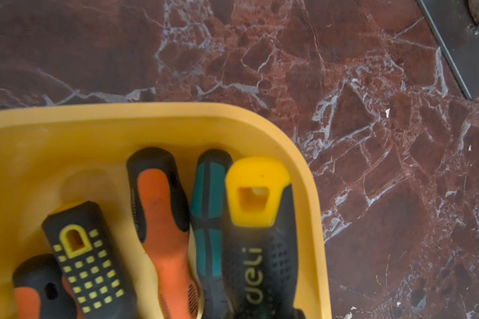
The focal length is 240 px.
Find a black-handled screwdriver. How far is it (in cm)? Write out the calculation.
Pixel: (261, 237)
Endpoints: (223, 279), (297, 279)
Apparent size = 297 − 223 = 74 px
True size ≈ 2.2 cm
Distance = focal length × true size / apparent size = 240 × 2.2 / 74 = 7.1 cm
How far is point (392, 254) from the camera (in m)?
0.211
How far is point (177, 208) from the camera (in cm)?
13.5
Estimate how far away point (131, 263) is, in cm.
15.1
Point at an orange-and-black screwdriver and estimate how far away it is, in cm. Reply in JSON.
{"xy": [50, 316], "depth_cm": 12.0}
